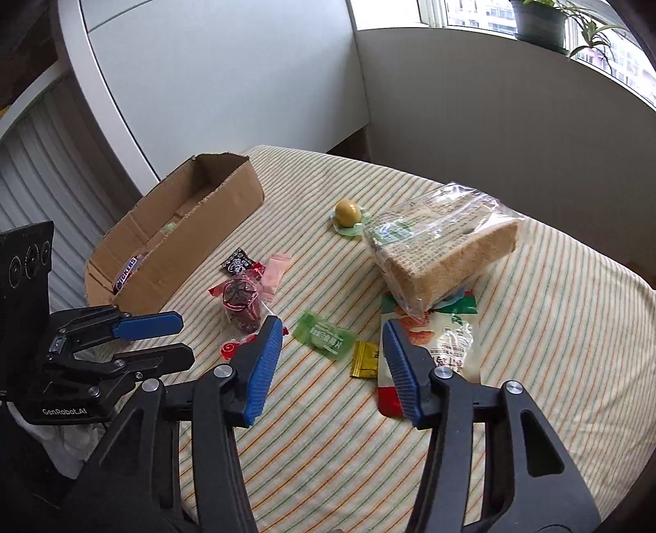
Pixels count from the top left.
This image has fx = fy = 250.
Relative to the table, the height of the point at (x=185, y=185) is 1.1 inches.
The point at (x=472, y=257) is 1.7 inches above the table.
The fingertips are 2.1 inches off the table.
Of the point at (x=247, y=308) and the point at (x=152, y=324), the point at (x=247, y=308) is lower.
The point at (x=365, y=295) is 0.0 inches above the table.
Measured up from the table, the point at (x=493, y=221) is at 2.2 inches.
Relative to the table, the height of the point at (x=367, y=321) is 0.0 inches.
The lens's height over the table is 6.9 inches.
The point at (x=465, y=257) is 1.8 inches above the table.
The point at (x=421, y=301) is 1.5 inches above the table.
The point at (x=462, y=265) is 1.7 inches above the table.
